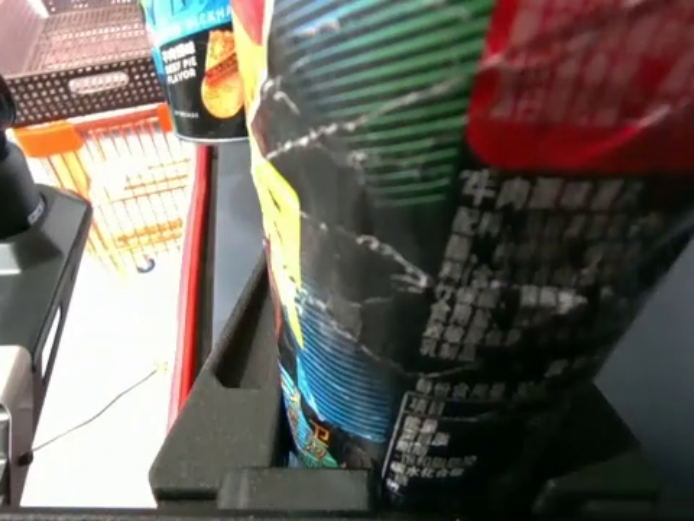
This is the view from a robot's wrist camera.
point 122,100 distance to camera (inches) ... 26.3
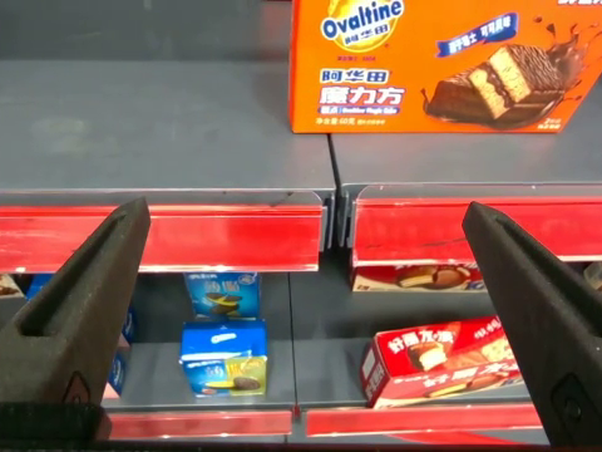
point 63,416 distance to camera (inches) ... 2.3
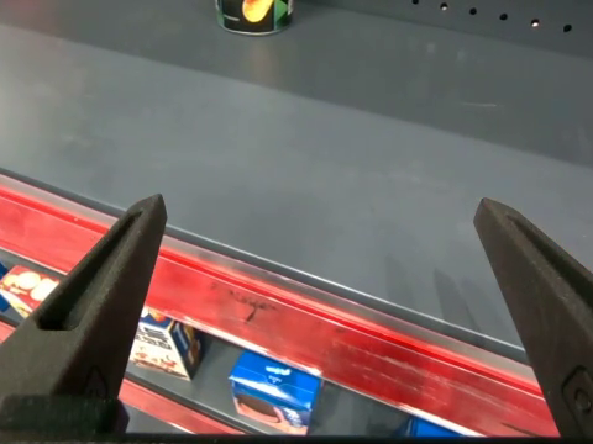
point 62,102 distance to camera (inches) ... 10.8
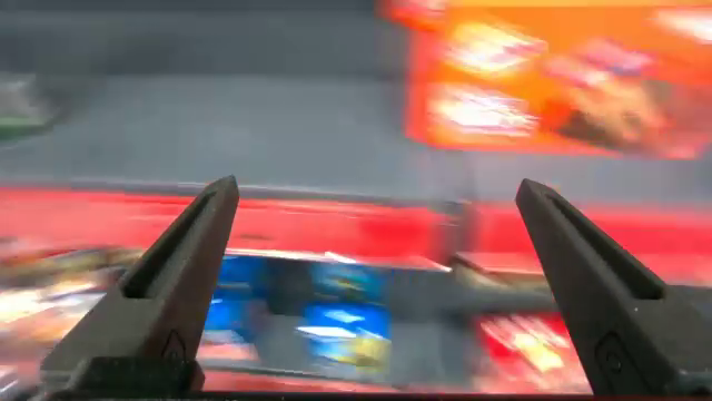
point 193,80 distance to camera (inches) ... 12.2
